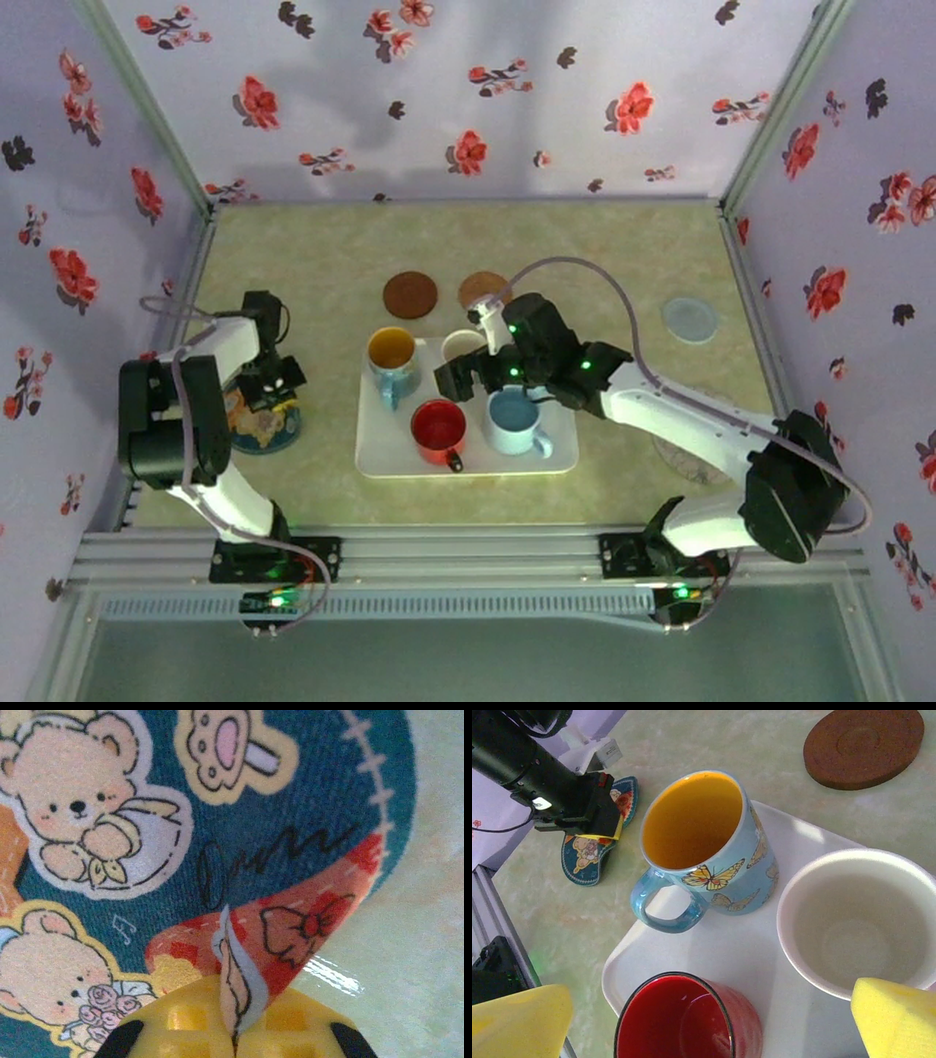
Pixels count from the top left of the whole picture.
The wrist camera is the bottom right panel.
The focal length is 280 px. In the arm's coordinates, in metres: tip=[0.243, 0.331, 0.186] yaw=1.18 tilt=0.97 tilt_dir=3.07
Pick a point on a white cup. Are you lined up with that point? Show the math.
White cup: at (855, 927)
Where the gripper would land, going straight down: (799, 1010)
Error right in the picture ~ 0.056 m
Error up in the picture ~ 0.060 m
Picture right, in the arm's axes = (cos(yaw), sin(yaw)) = (cos(1.18), sin(1.18)) = (0.381, 0.925)
Picture up, in the arm's axes = (-sin(yaw), cos(yaw)) = (-0.925, 0.381)
Move = error right * picture right + error up * picture up = 0.056 * (0.381, 0.925) + 0.060 * (-0.925, 0.381) = (-0.034, 0.075) m
Target = tip + move = (0.243, 0.331) + (-0.034, 0.075) = (0.209, 0.406) m
Distance to move = sqrt((-0.034)**2 + 0.075**2) = 0.082 m
Lined up (within 0.02 m)? 0.082 >= 0.02, so no
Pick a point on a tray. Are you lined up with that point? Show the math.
Tray: at (710, 949)
Where the gripper would land, going straight down: (799, 1010)
Error right in the picture ~ -0.076 m
Error up in the picture ~ 0.059 m
Picture right, in the arm's axes = (cos(yaw), sin(yaw)) = (cos(1.18), sin(1.18)) = (0.381, 0.925)
Picture up, in the arm's axes = (-sin(yaw), cos(yaw)) = (-0.925, 0.381)
Move = error right * picture right + error up * picture up = -0.076 * (0.381, 0.925) + 0.059 * (-0.925, 0.381) = (-0.084, -0.048) m
Target = tip + move = (0.243, 0.331) + (-0.084, -0.048) = (0.159, 0.283) m
Distance to move = sqrt((-0.084)**2 + (-0.048)**2) = 0.097 m
Lined up (within 0.02 m)? 0.097 >= 0.02, so no
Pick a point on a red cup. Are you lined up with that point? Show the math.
Red cup: at (682, 1022)
Where the gripper would land, going straight down: (799, 1010)
Error right in the picture ~ -0.101 m
Error up in the picture ~ -0.006 m
Picture right, in the arm's axes = (cos(yaw), sin(yaw)) = (cos(1.18), sin(1.18)) = (0.381, 0.925)
Picture up, in the arm's axes = (-sin(yaw), cos(yaw)) = (-0.925, 0.381)
Move = error right * picture right + error up * picture up = -0.101 * (0.381, 0.925) + (-0.006) * (-0.925, 0.381) = (-0.033, -0.096) m
Target = tip + move = (0.243, 0.331) + (-0.033, -0.096) = (0.210, 0.235) m
Distance to move = sqrt((-0.033)**2 + (-0.096)**2) = 0.102 m
Lined up (within 0.02 m)? 0.102 >= 0.02, so no
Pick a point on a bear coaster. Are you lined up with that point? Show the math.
Bear coaster: at (592, 852)
Where the gripper would land, going straight down: (799, 1010)
Error right in the picture ~ -0.259 m
Error up in the picture ~ 0.224 m
Picture right, in the arm's axes = (cos(yaw), sin(yaw)) = (cos(1.18), sin(1.18)) = (0.381, 0.925)
Picture up, in the arm's axes = (-sin(yaw), cos(yaw)) = (-0.925, 0.381)
Move = error right * picture right + error up * picture up = -0.259 * (0.381, 0.925) + 0.224 * (-0.925, 0.381) = (-0.306, -0.154) m
Target = tip + move = (0.243, 0.331) + (-0.306, -0.154) = (-0.063, 0.177) m
Distance to move = sqrt((-0.306)**2 + (-0.154)**2) = 0.343 m
Lined up (within 0.02 m)? 0.343 >= 0.02, so no
